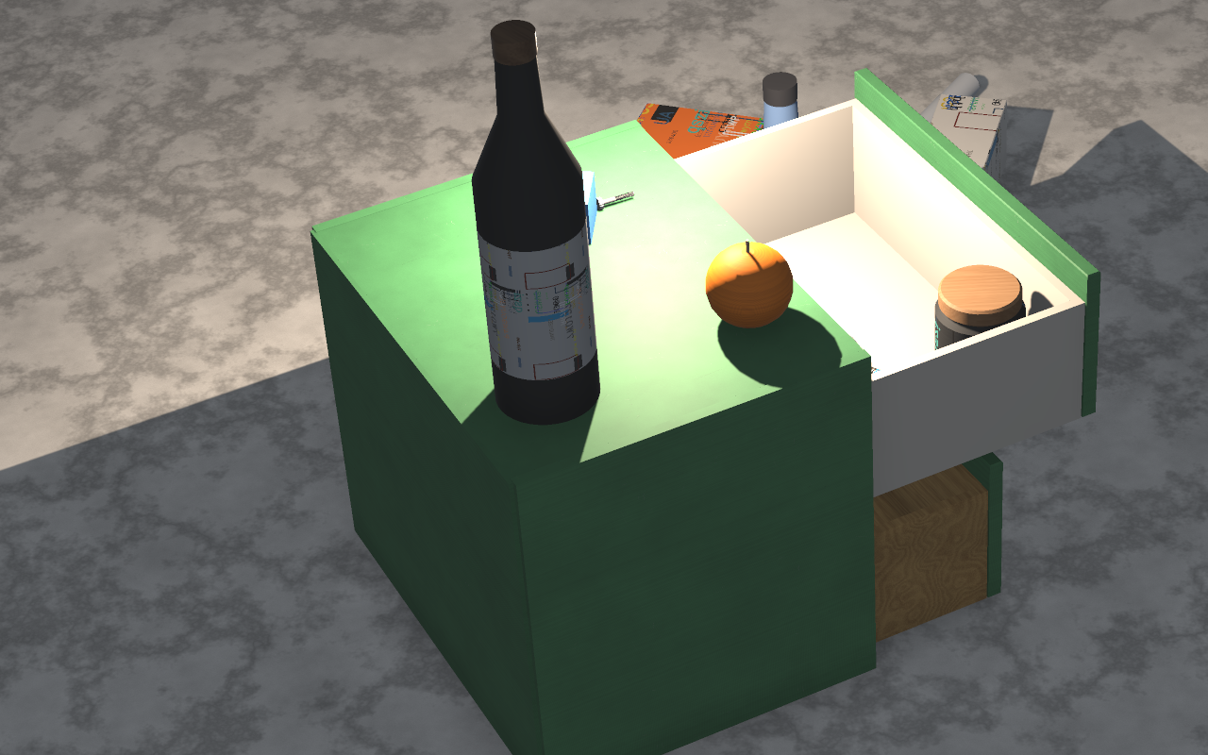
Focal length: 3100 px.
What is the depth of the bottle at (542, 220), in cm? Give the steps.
Actual size ≈ 7.5 cm
Endpoints: (476, 227), (585, 217)
Apparent size = √((585 - 476)² + (227 - 217)²) = 109 px
Depth = focal length × actual size / apparent size = 3100 × 7.5 / 109 = 213.3 cm
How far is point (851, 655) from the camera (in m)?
2.396
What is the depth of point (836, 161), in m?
2.594
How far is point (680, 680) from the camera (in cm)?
232.2
